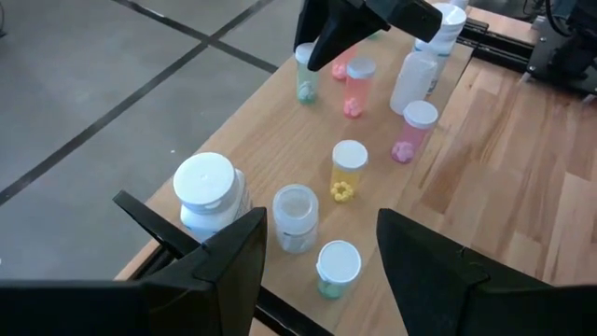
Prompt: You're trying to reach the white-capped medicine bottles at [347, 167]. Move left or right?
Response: Right.

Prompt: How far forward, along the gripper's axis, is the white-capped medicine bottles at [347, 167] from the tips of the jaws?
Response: 114 millimetres.

